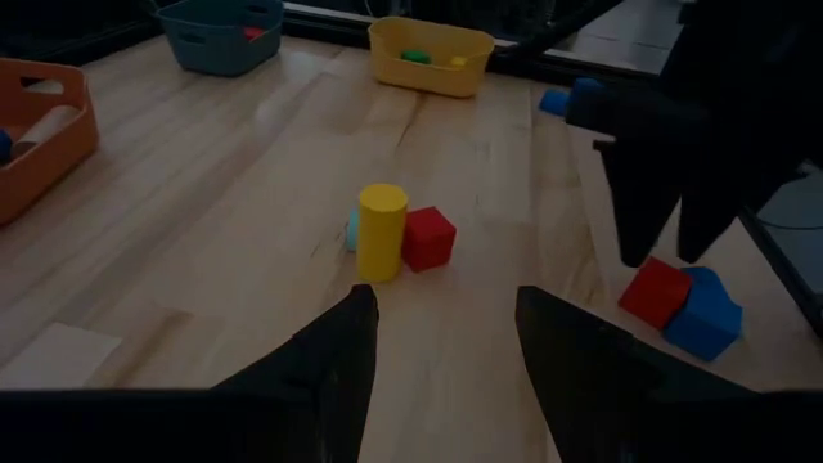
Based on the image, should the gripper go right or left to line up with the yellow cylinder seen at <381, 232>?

left

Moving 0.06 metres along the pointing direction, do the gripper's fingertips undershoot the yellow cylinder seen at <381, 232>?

yes

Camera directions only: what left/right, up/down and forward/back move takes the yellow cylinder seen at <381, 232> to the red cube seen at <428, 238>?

0.029 metres right, 0.004 metres down and 0.022 metres forward

